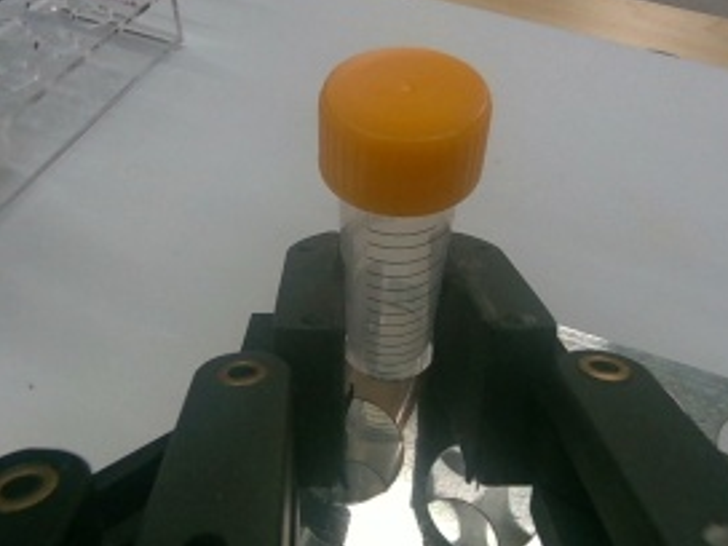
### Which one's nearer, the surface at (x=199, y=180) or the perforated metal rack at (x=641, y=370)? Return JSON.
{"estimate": "perforated metal rack at (x=641, y=370)"}

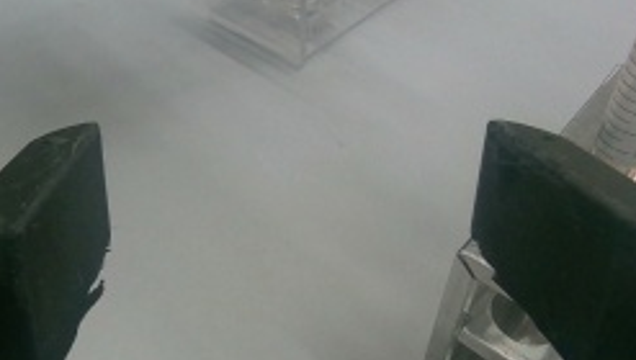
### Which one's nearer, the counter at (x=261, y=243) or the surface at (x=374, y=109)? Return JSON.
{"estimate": "counter at (x=261, y=243)"}

